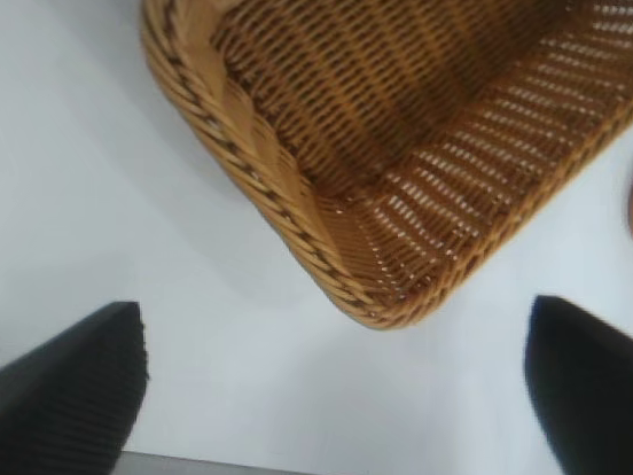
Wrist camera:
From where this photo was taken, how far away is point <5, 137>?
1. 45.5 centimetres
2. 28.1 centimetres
2
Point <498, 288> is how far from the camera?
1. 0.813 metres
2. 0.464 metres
2
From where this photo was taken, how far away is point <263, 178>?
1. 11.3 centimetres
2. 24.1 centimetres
2
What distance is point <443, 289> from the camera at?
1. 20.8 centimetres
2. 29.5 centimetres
2
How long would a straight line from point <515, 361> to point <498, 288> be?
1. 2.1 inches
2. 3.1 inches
2
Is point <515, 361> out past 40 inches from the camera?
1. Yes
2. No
2
